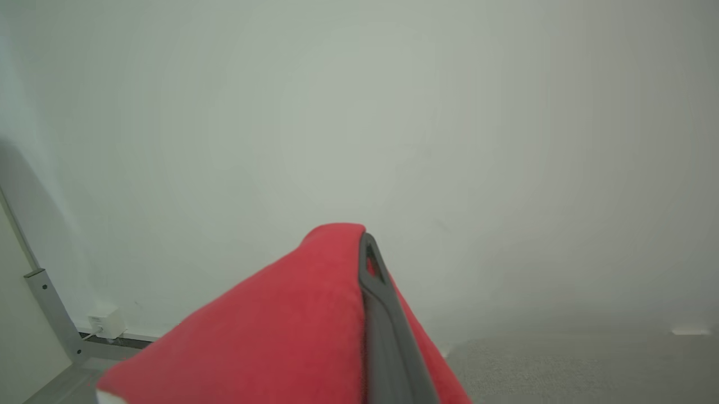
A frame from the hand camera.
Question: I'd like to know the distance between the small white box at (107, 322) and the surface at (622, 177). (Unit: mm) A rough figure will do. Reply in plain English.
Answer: The distance is about 1253 mm.

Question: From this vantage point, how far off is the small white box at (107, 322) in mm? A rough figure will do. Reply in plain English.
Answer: Its depth is about 736 mm.

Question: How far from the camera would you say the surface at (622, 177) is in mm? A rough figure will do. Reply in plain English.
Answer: I'd say 469 mm.

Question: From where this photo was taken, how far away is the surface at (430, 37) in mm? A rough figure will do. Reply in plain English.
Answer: 475 mm, roughly.

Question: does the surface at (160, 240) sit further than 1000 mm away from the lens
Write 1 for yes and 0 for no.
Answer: 0

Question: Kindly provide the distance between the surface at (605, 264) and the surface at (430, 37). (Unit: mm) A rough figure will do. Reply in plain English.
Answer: Around 550 mm, point to point.

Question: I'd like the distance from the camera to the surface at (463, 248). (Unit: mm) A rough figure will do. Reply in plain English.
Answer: That's 588 mm.

